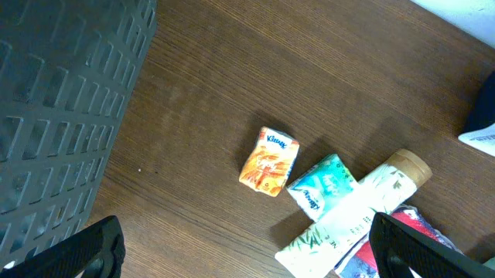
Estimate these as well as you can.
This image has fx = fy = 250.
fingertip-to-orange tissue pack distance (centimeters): 21.9
